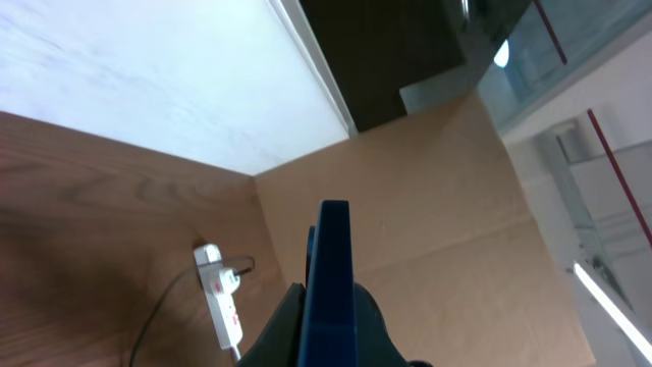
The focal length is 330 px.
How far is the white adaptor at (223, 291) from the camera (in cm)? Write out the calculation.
Physical span ≈ 20.7 cm
Endpoints: (209, 244), (239, 341)
Span in the image = sqrt((239 - 209)^2 + (341 - 244)^2) = 102 px
Depth = focal length * physical span / span in the image = 330 * 20.7 / 102 = 67.0 cm
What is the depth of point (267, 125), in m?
0.736
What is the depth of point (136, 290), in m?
0.500
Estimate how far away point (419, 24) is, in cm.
84.6
